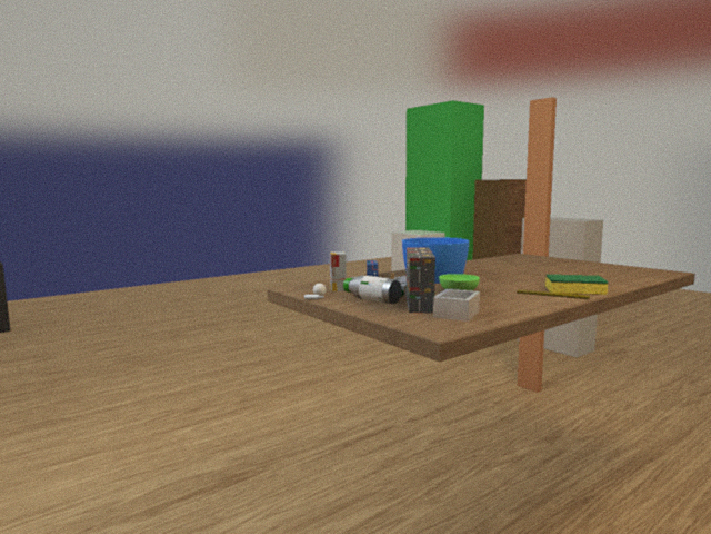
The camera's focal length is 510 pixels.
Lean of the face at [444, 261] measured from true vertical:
9 deg
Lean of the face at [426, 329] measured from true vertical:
90 deg
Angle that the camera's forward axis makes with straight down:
81 deg
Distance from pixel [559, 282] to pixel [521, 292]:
0.08m
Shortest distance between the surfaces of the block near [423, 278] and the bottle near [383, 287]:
0.01m
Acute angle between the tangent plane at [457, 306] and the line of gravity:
0 deg
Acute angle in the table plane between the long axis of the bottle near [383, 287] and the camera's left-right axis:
38 deg
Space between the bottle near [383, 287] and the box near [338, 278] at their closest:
0.04m
